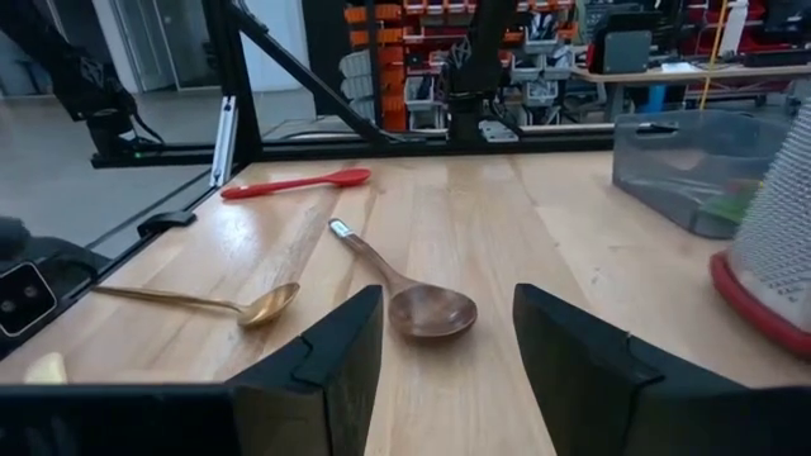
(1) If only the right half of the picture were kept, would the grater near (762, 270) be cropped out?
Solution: no
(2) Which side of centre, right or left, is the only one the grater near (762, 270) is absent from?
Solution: left
